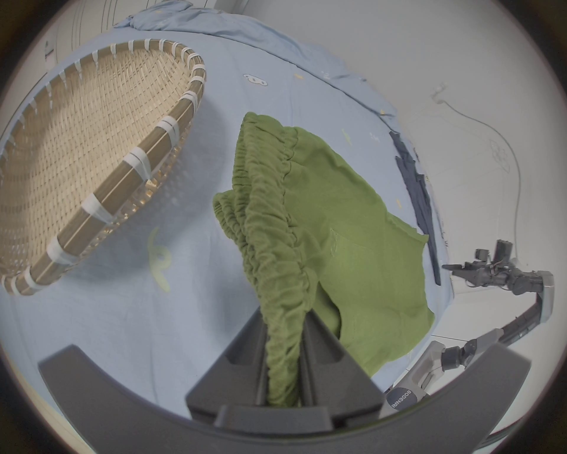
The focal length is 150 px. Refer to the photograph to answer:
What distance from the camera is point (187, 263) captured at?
11.5 centimetres

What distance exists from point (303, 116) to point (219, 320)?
1.122 ft

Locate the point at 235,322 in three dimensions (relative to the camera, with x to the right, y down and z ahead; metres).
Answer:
(-0.042, 0.086, 0.119)

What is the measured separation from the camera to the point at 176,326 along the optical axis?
9.6 centimetres

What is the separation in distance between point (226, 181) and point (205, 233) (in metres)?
0.059

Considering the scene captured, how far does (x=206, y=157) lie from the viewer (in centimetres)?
14.7

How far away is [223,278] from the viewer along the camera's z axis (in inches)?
4.96

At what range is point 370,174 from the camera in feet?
1.031

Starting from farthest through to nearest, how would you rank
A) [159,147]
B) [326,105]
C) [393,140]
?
[393,140]
[326,105]
[159,147]

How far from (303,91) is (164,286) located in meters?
0.456

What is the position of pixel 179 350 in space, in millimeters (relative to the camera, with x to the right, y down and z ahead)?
(-88, 105, 89)

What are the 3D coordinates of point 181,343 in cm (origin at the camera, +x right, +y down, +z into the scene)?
(-8.5, 9.8, 9.3)

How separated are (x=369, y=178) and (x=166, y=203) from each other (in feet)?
1.196

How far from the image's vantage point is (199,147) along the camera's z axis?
145mm

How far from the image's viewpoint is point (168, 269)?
106mm

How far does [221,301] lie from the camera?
0.120 m

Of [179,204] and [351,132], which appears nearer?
[179,204]

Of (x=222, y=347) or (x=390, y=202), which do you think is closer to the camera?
(x=222, y=347)

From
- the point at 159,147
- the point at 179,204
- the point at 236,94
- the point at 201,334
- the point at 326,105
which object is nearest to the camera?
the point at 159,147

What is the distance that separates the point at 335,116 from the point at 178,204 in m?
0.405

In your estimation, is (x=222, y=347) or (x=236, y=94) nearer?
(x=222, y=347)

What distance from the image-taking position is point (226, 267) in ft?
0.425

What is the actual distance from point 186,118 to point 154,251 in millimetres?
106
